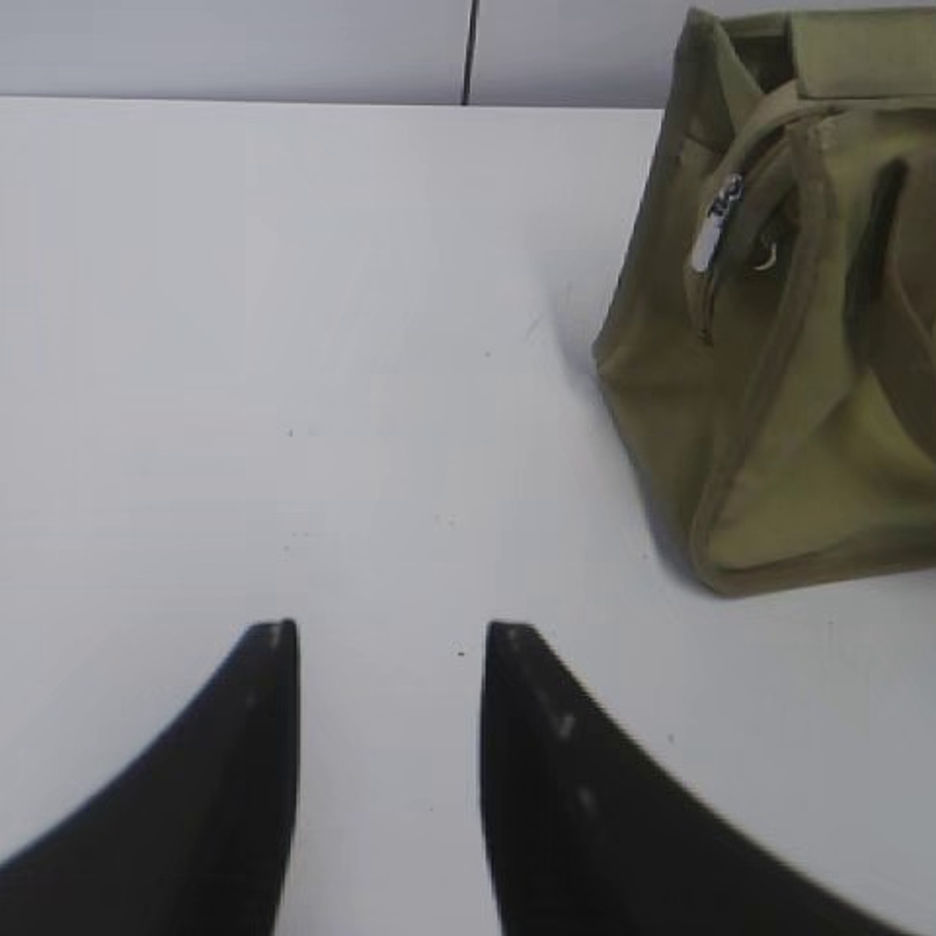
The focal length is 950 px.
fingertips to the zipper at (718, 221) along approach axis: 27 cm.
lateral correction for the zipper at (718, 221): 13 cm right.
